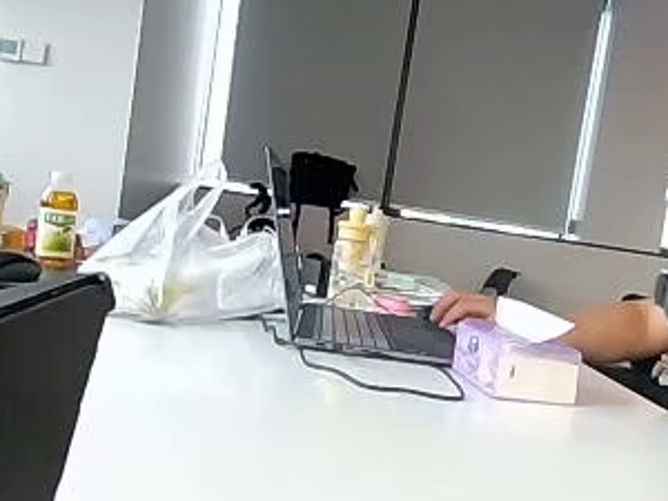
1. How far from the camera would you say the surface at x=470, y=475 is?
45.1 centimetres
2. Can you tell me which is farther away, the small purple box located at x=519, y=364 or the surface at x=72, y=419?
the small purple box located at x=519, y=364
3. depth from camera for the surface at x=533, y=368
67.3 centimetres
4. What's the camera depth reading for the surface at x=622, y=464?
51.6 centimetres
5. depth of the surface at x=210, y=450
44.8 centimetres
